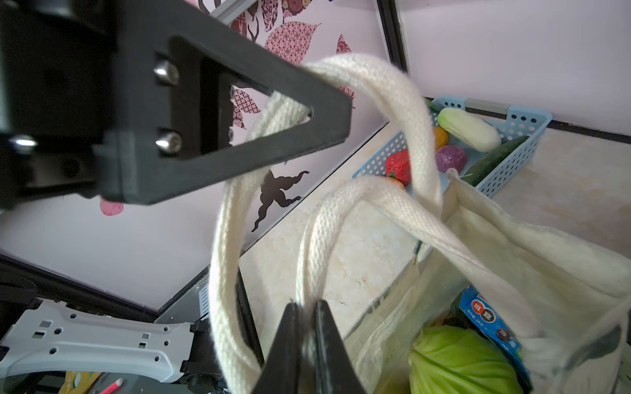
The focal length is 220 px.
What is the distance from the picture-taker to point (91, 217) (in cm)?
50.7

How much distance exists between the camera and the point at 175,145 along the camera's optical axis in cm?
8.1

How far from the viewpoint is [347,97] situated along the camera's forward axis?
0.085 metres

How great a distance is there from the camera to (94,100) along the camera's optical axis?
7.0 centimetres

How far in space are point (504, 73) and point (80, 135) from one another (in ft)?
2.237

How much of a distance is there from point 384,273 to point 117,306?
0.696 meters

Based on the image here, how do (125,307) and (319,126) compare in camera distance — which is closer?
(319,126)

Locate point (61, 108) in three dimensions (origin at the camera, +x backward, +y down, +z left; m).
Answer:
(-0.063, -0.021, 0.069)

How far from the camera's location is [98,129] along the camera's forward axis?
0.073 meters

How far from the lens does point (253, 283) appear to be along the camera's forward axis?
1.822ft

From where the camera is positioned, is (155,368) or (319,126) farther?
(155,368)

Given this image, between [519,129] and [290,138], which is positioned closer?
[290,138]

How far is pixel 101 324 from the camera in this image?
0.939 feet

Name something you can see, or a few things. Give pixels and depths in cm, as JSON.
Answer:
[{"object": "round green cabbage", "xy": [458, 361], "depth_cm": 21.9}]

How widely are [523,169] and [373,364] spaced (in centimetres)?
44.6

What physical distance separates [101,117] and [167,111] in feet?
0.067

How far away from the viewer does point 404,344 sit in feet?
0.840

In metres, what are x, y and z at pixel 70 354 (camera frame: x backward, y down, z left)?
(-0.255, 0.181, 0.272)
